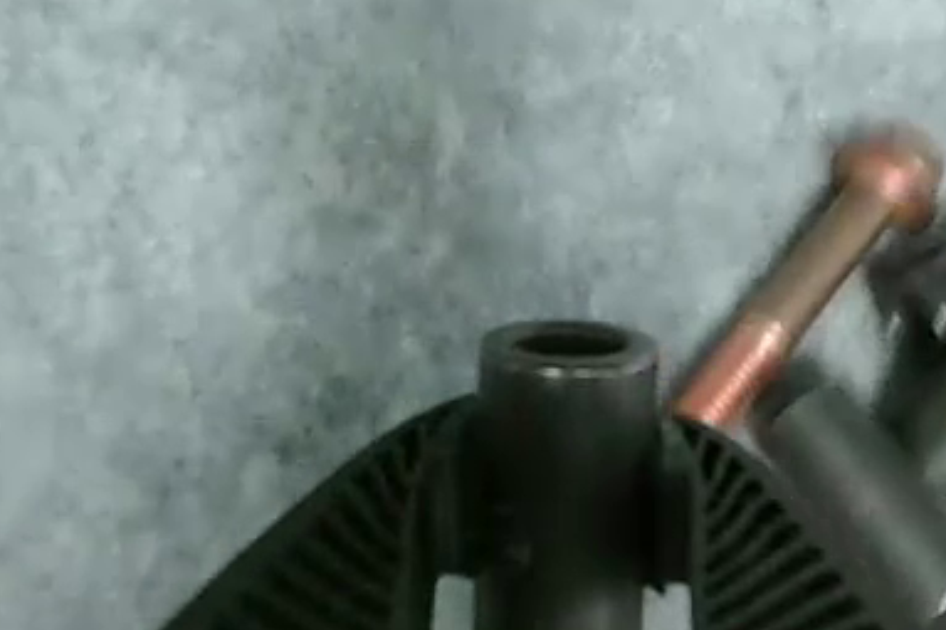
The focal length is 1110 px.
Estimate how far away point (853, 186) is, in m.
0.19
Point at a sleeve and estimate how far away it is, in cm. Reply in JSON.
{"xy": [564, 557], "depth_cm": 11.3}
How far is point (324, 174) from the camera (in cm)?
18.9
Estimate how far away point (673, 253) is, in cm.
19.2
